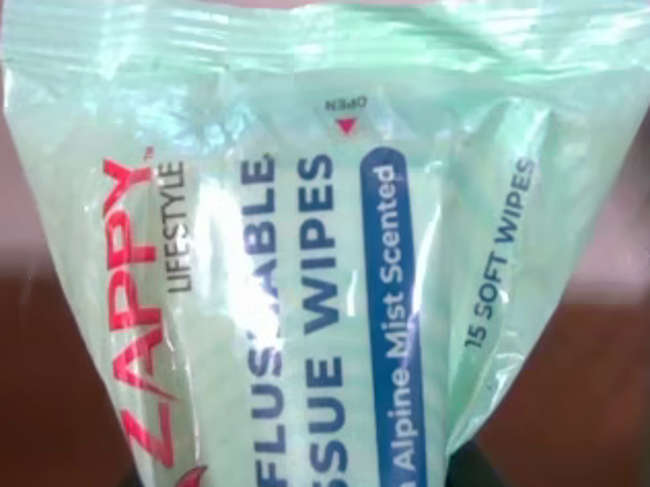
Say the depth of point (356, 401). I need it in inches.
2.5 inches
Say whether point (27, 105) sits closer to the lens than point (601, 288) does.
yep
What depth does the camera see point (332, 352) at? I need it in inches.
2.5 inches
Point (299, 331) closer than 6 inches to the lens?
yep
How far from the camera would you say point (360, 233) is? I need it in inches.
2.5 inches
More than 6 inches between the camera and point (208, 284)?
nope
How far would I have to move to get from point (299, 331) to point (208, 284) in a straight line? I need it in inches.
0.4 inches
